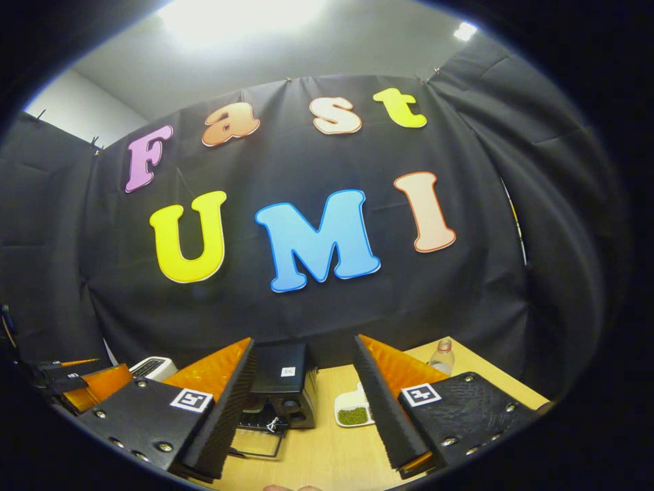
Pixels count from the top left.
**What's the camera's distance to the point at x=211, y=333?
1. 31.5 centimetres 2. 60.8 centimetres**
2. 60.8 centimetres

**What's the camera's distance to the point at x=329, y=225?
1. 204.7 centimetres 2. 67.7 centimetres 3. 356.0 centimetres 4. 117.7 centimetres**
2. 67.7 centimetres

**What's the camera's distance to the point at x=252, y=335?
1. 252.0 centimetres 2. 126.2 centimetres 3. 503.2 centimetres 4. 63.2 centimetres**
4. 63.2 centimetres

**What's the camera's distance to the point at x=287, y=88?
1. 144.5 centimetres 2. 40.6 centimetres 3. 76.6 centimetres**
3. 76.6 centimetres

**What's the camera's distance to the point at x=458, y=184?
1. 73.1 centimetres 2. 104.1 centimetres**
1. 73.1 centimetres

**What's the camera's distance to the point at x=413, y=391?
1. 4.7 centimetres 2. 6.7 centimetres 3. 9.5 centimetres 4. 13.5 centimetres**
2. 6.7 centimetres

